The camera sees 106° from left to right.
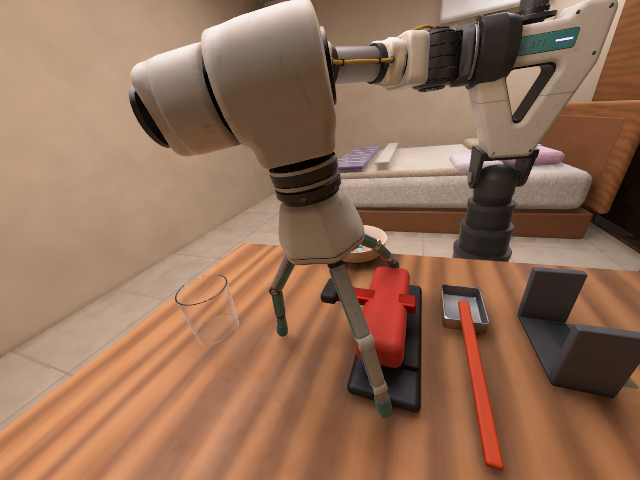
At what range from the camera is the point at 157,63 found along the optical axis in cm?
15.3

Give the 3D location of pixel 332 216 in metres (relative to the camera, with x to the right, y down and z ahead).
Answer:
(0.010, -0.020, 0.203)

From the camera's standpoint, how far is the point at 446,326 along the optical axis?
0.344m

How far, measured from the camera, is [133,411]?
28.9 centimetres

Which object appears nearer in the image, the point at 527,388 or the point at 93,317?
the point at 527,388

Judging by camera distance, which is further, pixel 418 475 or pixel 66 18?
pixel 66 18

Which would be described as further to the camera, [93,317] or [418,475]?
[93,317]

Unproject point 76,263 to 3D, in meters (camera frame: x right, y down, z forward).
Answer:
(-1.776, 0.171, 1.761)

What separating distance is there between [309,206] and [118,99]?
2.631 metres

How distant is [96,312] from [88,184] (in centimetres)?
94.7

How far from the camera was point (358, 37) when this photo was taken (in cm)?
345.4

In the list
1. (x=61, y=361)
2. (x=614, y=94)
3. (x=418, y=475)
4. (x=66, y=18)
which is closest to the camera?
(x=418, y=475)

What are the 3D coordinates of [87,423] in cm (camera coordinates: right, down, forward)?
(-27.2, 21.4, 28.2)

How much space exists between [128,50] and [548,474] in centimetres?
308.3

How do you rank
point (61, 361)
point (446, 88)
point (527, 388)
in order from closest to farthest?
point (527, 388) < point (61, 361) < point (446, 88)

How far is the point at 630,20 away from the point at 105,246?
14.392 feet

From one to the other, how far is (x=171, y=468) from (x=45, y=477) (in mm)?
129

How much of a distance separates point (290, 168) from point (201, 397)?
0.974ft

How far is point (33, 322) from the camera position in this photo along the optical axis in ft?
5.162

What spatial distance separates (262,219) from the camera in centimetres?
312.4

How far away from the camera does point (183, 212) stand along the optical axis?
2571 mm

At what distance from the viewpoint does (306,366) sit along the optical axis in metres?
0.317

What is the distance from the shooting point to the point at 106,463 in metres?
0.244
